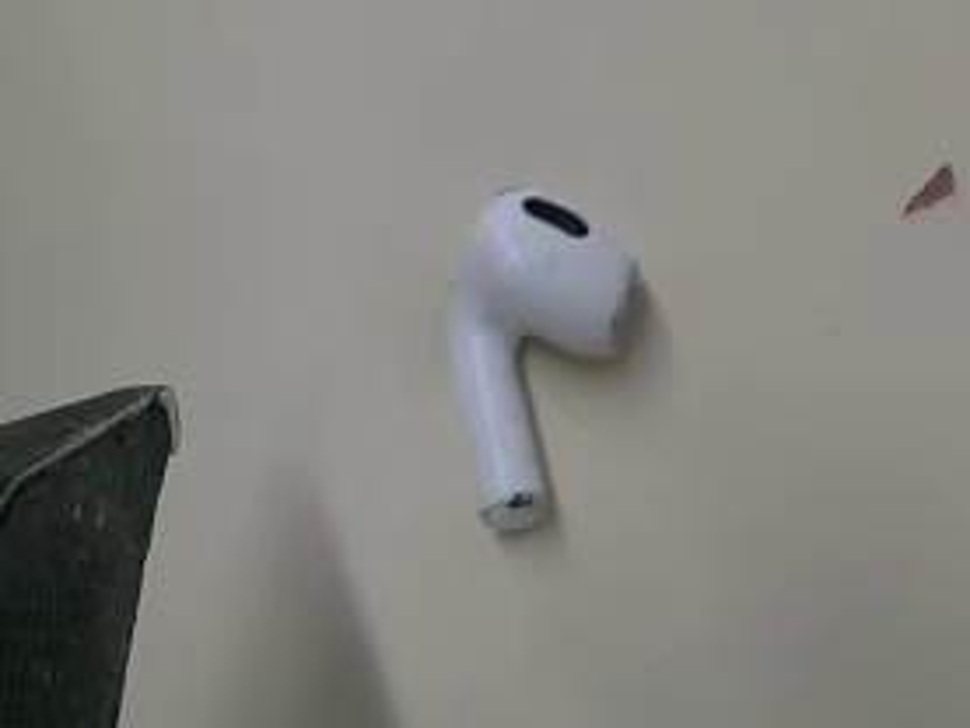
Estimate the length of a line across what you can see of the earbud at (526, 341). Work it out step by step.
Physical size ≈ 2.7 cm
Edge pixels: (477, 473), (575, 211)
Size in the image = sqrt((575 - 477)^2 + (473 - 211)^2) = 280 px
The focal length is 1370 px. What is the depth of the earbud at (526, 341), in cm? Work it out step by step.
Depth = focal length * physical size / size in the image = 1370 * 2.7 / 280 = 13.2 cm
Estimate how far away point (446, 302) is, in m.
0.135
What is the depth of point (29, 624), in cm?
7.5
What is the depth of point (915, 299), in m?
0.128
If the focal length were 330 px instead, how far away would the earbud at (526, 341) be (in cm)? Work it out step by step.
Depth = focal length * physical size / size in the image = 330 * 2.7 / 280 = 3.2 cm
